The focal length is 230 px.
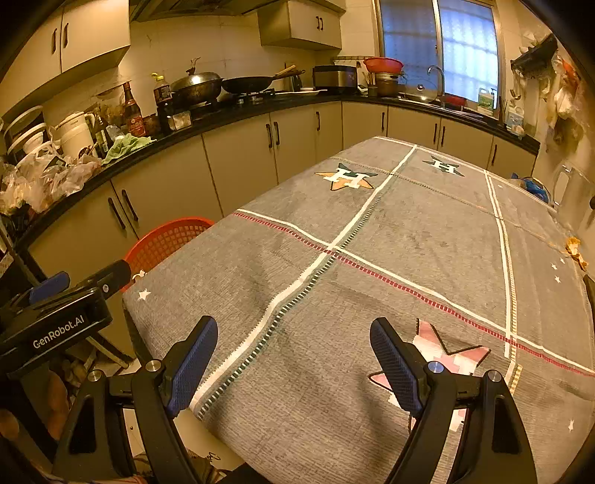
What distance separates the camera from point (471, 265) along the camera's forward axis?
0.196m

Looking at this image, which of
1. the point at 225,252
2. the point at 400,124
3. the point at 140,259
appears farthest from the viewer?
the point at 400,124

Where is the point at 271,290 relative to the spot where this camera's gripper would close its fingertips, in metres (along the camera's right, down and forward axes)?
(-0.020, -0.007, 0.063)

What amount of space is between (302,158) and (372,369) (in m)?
1.352

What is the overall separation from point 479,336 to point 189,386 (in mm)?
211

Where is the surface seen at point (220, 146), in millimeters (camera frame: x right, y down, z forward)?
(-303, -459, 841)

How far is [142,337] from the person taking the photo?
0.540ft

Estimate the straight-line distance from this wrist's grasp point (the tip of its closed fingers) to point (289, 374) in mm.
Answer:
43

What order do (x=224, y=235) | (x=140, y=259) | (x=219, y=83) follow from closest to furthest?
(x=224, y=235) → (x=140, y=259) → (x=219, y=83)

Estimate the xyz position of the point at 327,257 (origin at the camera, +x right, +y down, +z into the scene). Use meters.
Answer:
(0.033, 0.000, 0.221)

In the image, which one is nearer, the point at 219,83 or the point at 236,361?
the point at 236,361

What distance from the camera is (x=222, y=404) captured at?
12.3cm

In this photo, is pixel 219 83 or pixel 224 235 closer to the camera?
pixel 224 235

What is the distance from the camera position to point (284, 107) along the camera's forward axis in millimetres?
1012

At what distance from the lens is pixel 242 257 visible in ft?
0.747

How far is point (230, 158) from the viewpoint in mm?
910

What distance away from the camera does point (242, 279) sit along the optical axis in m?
0.206

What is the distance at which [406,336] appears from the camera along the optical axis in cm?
15.1

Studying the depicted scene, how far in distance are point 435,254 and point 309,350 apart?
0.557 ft

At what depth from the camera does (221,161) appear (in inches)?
34.58

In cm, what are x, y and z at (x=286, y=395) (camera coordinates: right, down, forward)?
(-0.5, 8.9, 12.8)

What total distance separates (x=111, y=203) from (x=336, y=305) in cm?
77.3

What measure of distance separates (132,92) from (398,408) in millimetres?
1473

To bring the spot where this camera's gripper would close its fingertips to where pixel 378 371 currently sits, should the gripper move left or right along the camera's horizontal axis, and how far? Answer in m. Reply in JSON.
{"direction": "right", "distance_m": 0.058}

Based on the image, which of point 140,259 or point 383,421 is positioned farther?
point 140,259

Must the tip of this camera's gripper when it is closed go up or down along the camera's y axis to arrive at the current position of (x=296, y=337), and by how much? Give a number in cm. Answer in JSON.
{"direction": "down", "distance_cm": 2.2}

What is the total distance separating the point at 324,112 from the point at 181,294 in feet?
4.885
